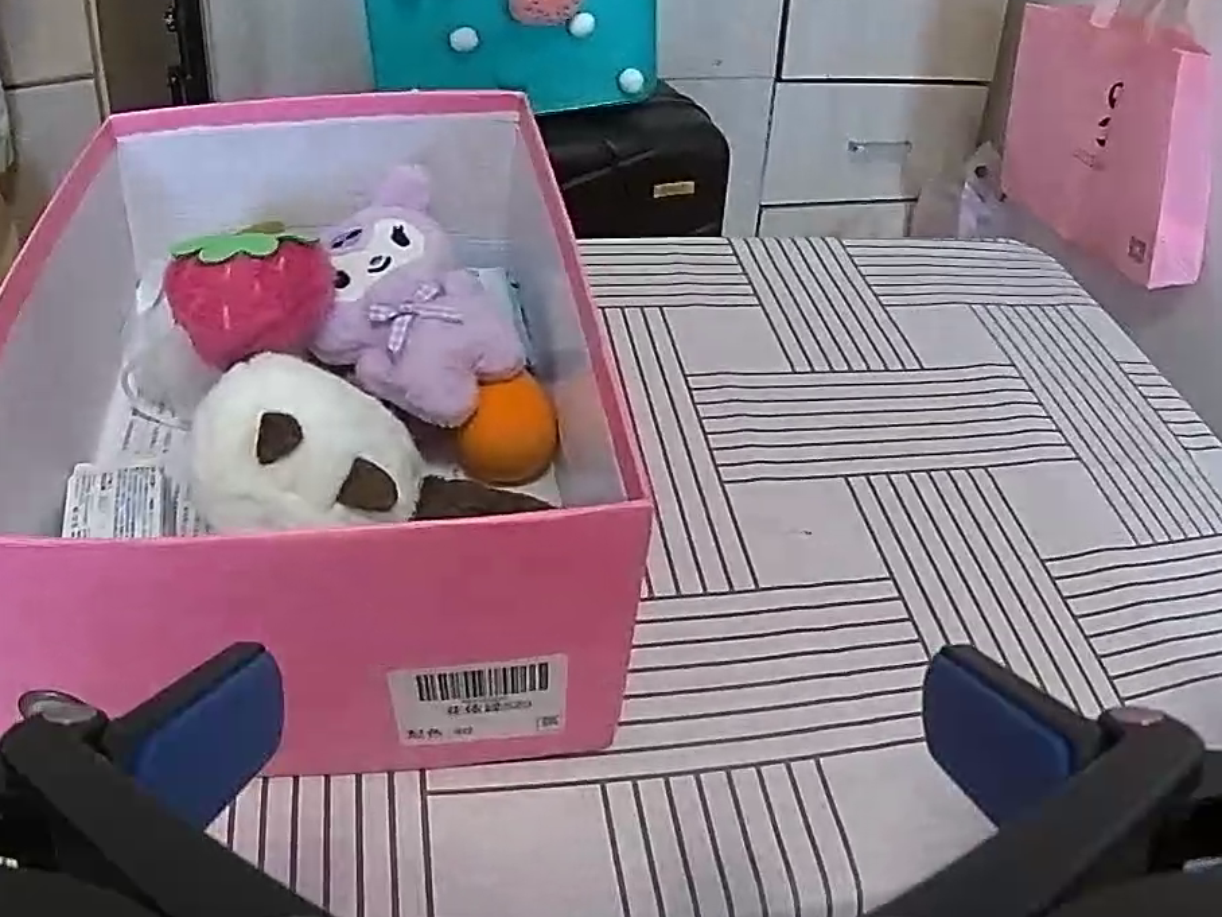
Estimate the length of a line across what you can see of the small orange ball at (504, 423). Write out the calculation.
True size ~ 4.0 cm
Opposite edges: (494, 381), (519, 483)
Size in pixels = sqrt((519 - 494)**2 + (483 - 381)**2) = 105 px
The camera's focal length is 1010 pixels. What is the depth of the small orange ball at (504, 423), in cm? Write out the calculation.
Depth = focal length * true size / size in pixels = 1010 * 4.0 / 105 = 38.5 cm
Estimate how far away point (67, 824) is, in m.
0.074
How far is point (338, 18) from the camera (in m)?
1.064
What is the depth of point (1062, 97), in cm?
104.3
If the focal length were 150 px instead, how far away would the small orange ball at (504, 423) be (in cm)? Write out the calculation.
Depth = focal length * true size / size in pixels = 150 * 4.0 / 105 = 5.7 cm
